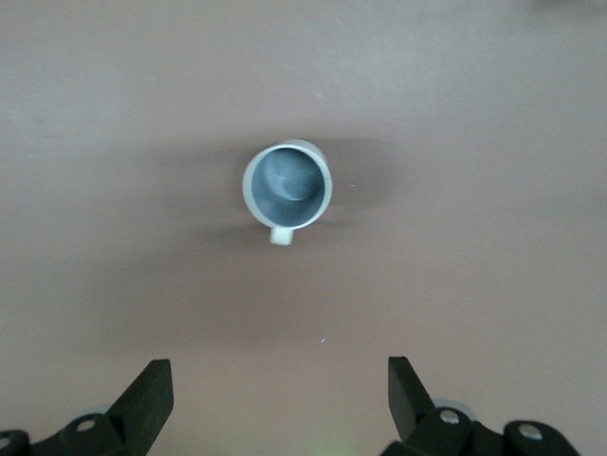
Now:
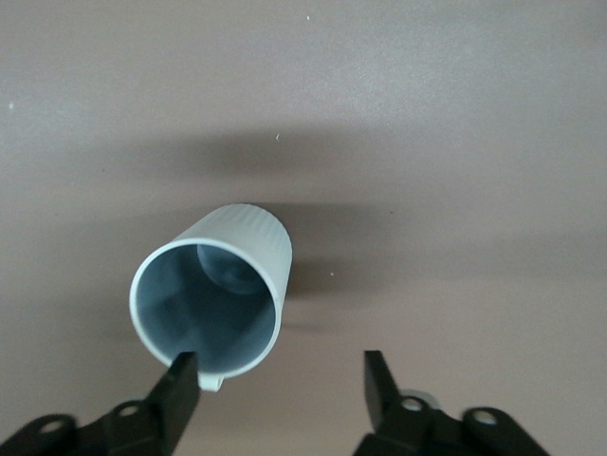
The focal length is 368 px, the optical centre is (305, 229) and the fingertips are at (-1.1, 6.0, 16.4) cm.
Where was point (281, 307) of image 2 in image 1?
[329, 185]
